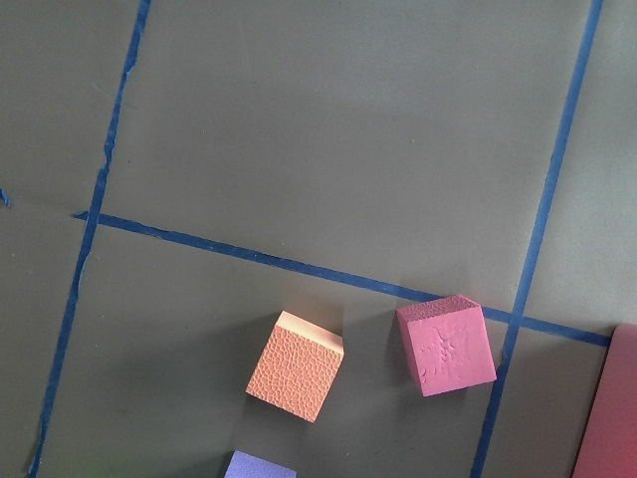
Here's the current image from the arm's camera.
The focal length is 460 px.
Input: Depth reading at the spot at pixel 123,54? Answer in a sentence.
Output: The camera is 422 mm from the spot at pixel 123,54.
Input: How far from the spot at pixel 188,333 is the spot at pixel 56,461? Tell me briefly.
Output: Roughly 175 mm in a straight line.
Input: Give me the range from the camera to the spot at pixel 321,81. Tell me briefly.
Output: About 419 mm.
Input: The spot at pixel 249,295 — depth? Answer in a sentence.
Output: That's 423 mm.
Input: Give me the range from the camera to the spot at pixel 188,333. Tell me briefly.
Output: Somewhere near 425 mm.
Input: How far is the spot at pixel 247,364 from me, looking through this camera? Answer in a sentence.
Output: It's about 424 mm away.
Input: Give me the range from the camera to the spot at pixel 56,461. Tell me briefly.
Output: Roughly 429 mm from the viewpoint.
